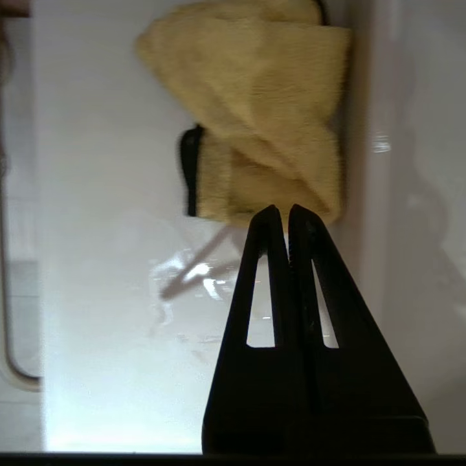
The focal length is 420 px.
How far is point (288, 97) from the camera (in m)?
0.258
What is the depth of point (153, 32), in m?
0.269
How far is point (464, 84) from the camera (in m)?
0.336
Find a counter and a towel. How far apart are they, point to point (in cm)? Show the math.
Counter: pixel (104, 259), depth ≈ 31.6 cm
Towel: pixel (259, 110), depth ≈ 25.5 cm
Offset across the image ≈ 14.7 cm
Depth offset = 31.6 − 25.5 = 6.1 cm
Straight-line distance = √(offset across the image² + depth offset²) = √(14.7² + 6.1²) = 15.9 cm
